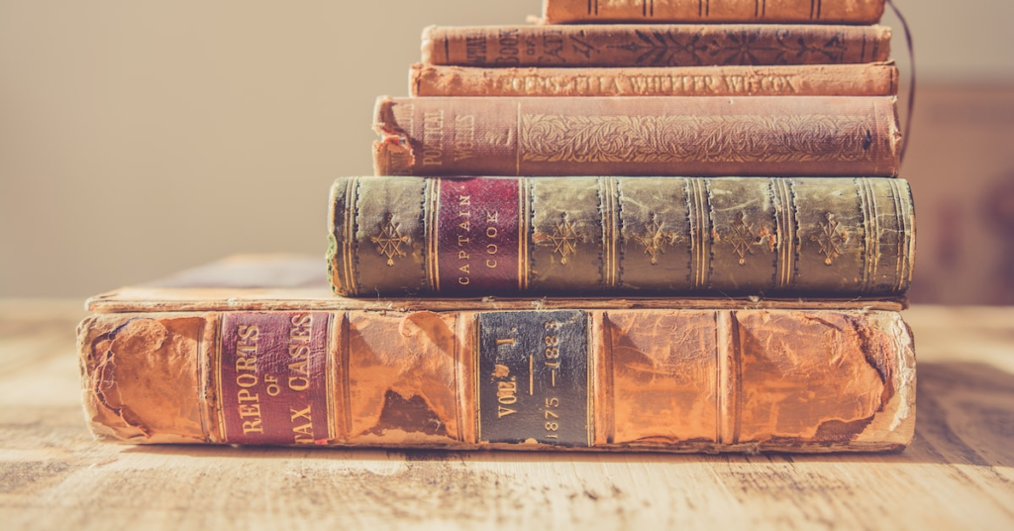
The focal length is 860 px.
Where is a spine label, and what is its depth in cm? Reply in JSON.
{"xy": [534, 377], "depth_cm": 23.1}
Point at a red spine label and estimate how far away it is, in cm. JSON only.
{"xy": [273, 377], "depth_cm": 23.3}
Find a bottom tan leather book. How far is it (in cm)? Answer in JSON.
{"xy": [486, 367], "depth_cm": 23.1}
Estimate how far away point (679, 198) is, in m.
0.234
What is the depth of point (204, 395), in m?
0.233
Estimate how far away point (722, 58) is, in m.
0.259
